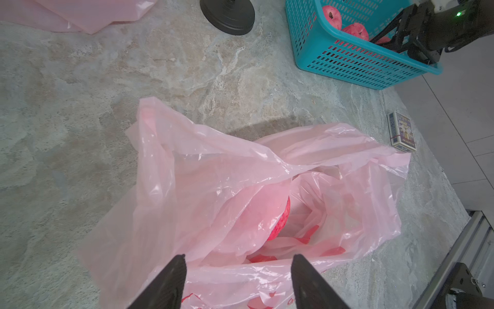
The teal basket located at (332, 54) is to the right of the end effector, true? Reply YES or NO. YES
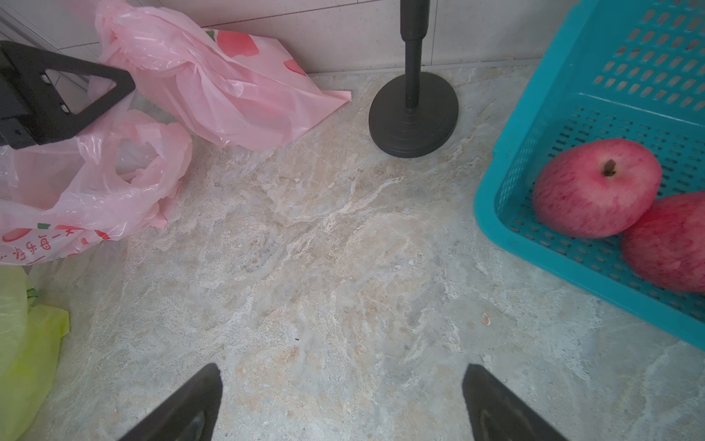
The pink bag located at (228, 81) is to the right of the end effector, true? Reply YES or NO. NO
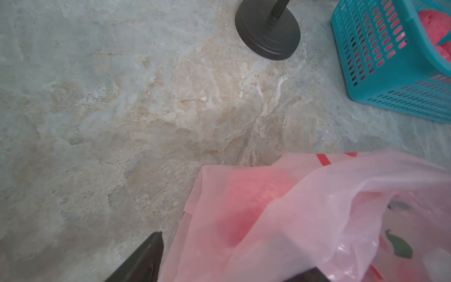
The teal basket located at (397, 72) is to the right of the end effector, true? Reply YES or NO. YES
